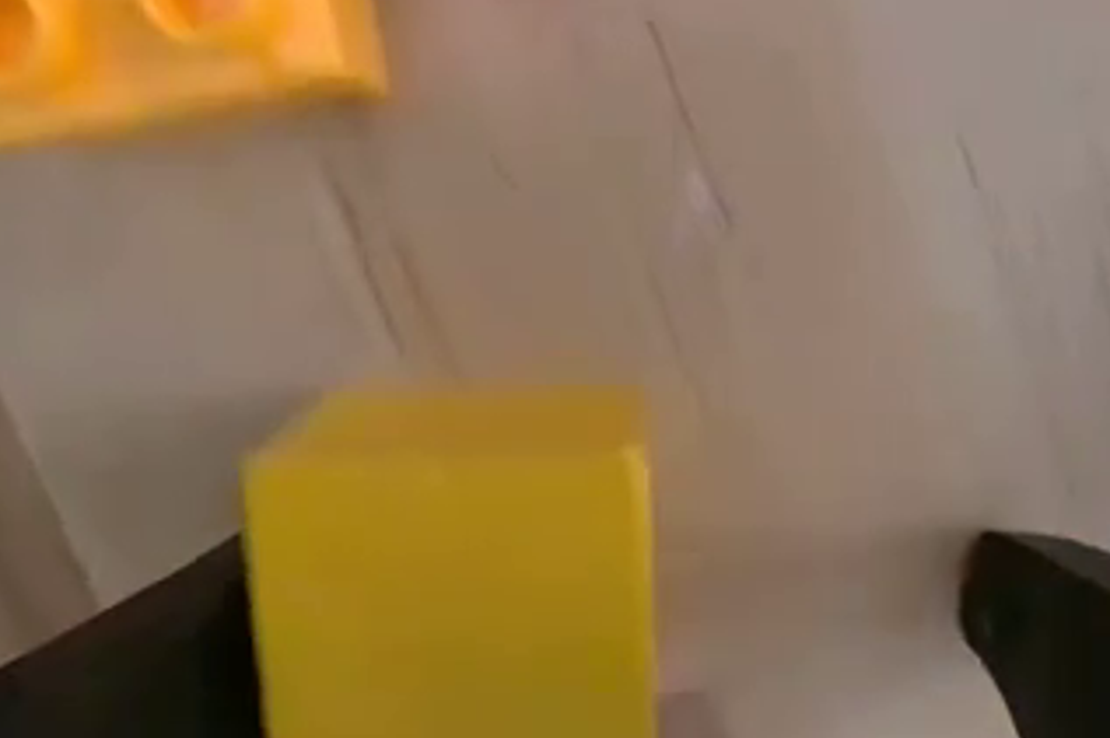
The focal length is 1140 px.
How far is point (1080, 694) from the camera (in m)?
0.090
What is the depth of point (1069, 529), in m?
0.108
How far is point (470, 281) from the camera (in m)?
0.108
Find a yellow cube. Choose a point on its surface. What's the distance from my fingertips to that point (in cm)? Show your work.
Where the fingertips would meet: at (663, 564), depth ~ 10.9 cm
Yellow cube: at (442, 498), depth ~ 8.1 cm
Ahead = object depth - fingertip depth = 8.1 - 10.9 = -2.8 cm
Right of the fingertips ~ -1.8 cm
Down from the fingertips ~ -0.9 cm
Distance = sqrt(ahead**2 + right**2 + down**2) = sqrt((-2.8)**2 + (-1.8)**2 + (-0.9)**2) = 3.4 cm
